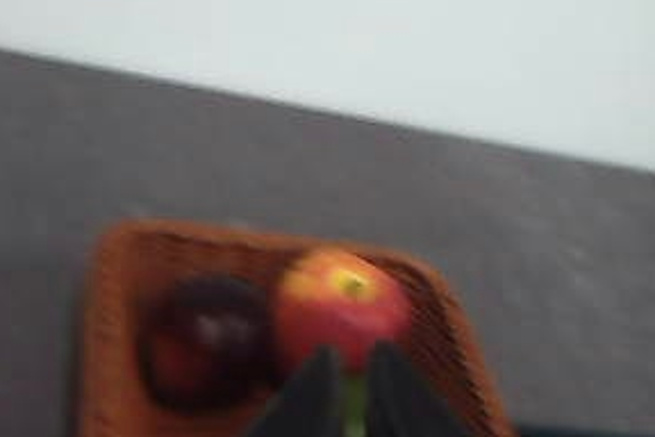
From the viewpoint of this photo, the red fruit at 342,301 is 50.1 cm away.
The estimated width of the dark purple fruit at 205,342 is 6.1 cm.
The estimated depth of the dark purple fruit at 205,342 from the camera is 47.7 cm.
